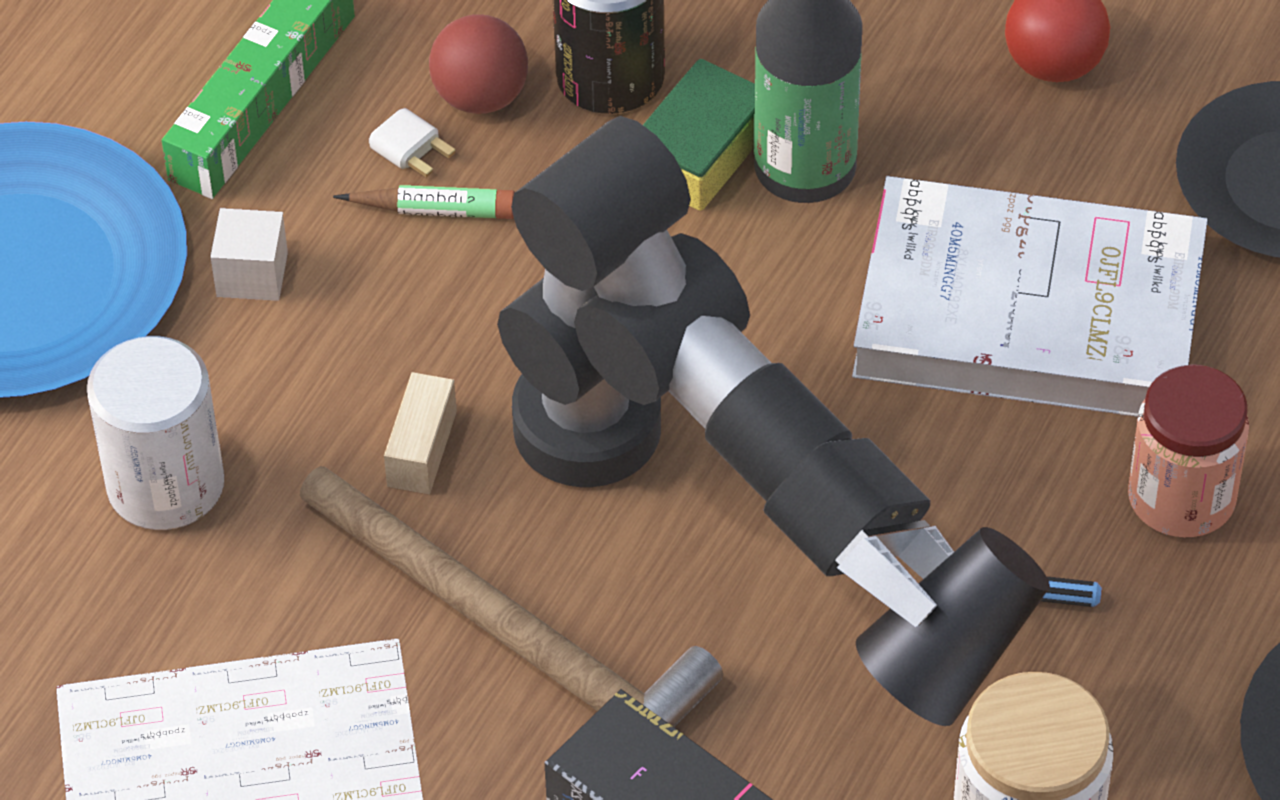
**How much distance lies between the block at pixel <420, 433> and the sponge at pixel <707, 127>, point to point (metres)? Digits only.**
0.31

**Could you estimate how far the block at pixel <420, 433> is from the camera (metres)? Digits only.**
2.59

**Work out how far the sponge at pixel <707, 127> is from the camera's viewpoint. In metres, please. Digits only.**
2.74

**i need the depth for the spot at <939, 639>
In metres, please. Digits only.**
2.38

